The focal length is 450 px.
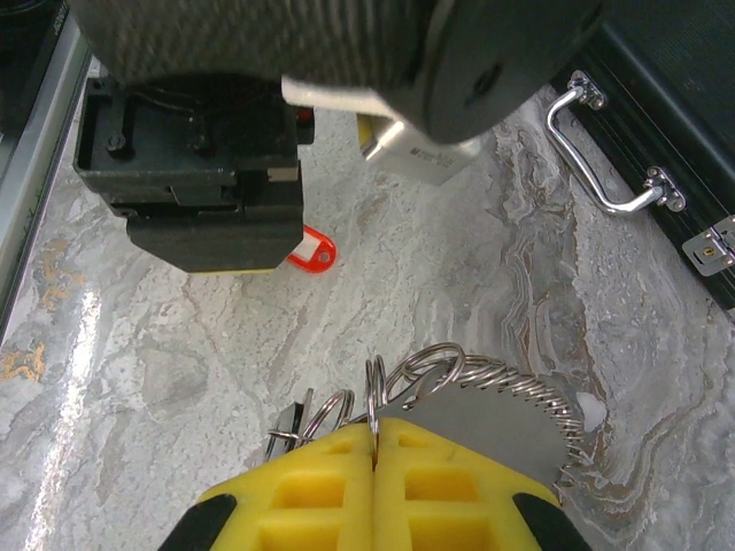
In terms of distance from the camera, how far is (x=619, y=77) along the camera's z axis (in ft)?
1.032

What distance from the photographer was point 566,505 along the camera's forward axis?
220 millimetres

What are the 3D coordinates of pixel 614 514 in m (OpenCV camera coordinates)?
(0.124, 0.121, 0.224)

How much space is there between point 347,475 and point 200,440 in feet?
0.490

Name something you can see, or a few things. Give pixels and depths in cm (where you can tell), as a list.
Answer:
- red tag [312,250]: 24.3 cm
- keyring [505,402]

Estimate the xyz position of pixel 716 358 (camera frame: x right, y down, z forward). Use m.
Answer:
(0.223, 0.053, 0.285)

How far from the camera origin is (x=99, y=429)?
188 mm

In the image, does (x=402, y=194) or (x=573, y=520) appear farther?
(x=402, y=194)

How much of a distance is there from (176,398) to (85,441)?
38 millimetres

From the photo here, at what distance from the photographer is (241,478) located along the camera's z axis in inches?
2.75

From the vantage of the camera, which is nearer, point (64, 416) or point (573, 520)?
point (64, 416)

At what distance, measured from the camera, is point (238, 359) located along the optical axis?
0.215 m

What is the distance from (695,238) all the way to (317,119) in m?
0.264

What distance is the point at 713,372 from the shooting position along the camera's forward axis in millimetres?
279

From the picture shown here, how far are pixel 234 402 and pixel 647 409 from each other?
22.8cm

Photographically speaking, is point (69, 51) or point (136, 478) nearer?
point (136, 478)

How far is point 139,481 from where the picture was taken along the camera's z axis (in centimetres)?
18.3

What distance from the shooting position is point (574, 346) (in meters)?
0.264
